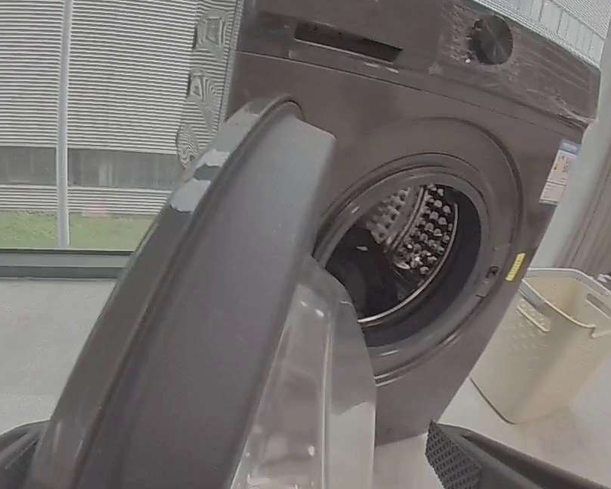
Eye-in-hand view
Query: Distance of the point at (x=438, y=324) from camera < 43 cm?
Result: No.
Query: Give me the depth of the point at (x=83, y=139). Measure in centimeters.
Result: Roughly 97.5 cm from the viewpoint.
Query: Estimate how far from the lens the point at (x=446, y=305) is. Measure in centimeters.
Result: I'd estimate 66.2 cm.
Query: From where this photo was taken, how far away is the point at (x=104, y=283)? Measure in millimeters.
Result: Its depth is about 1103 mm.
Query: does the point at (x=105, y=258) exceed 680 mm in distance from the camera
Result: Yes.
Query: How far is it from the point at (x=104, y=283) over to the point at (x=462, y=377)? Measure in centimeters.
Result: About 100.7 cm.
